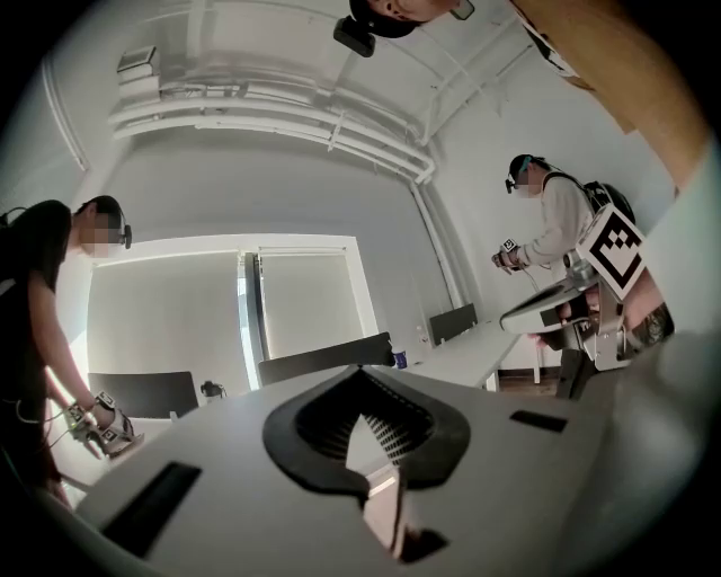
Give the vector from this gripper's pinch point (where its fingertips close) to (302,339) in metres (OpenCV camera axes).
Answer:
(-0.390, 0.313, 0.973)

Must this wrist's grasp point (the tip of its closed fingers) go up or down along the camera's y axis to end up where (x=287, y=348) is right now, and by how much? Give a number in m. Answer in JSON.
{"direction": "down", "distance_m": 0.359}

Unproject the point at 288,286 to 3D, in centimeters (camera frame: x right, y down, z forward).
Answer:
(-49.8, 0.9, 115.2)

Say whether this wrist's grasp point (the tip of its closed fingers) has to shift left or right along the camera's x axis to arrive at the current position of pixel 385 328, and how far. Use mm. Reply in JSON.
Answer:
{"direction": "right", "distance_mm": 185}

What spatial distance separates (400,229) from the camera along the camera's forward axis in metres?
1.70

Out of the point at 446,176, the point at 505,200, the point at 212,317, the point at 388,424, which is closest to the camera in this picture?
the point at 388,424

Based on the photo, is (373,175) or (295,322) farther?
(373,175)

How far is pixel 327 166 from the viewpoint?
1.50m

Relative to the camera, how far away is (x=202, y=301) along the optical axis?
0.81 meters

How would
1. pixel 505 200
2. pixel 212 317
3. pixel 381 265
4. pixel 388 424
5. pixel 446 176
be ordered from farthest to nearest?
pixel 446 176
pixel 505 200
pixel 381 265
pixel 212 317
pixel 388 424

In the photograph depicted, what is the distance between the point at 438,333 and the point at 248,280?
152.2 centimetres

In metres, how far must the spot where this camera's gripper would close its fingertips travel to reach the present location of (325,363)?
0.86

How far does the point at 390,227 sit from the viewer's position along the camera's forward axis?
1.62 metres

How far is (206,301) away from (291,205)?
0.87m

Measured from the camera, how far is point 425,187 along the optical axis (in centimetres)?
227.9

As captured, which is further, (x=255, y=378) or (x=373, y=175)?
(x=373, y=175)

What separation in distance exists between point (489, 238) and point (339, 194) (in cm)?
182.3

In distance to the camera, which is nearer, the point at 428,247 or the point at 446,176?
the point at 428,247

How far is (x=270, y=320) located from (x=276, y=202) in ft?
2.76

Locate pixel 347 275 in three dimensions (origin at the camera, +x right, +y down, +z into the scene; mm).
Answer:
(-98, -83, 1411)

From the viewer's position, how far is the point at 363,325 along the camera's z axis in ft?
4.31

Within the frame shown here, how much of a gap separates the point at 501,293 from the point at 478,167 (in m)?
1.66

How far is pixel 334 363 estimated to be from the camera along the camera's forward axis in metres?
0.88

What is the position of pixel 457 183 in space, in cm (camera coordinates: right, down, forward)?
(138.3, -143.7, 197.1)

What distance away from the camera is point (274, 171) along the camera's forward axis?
3.848 ft

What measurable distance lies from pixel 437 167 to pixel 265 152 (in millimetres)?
2355

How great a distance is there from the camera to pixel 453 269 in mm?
1812
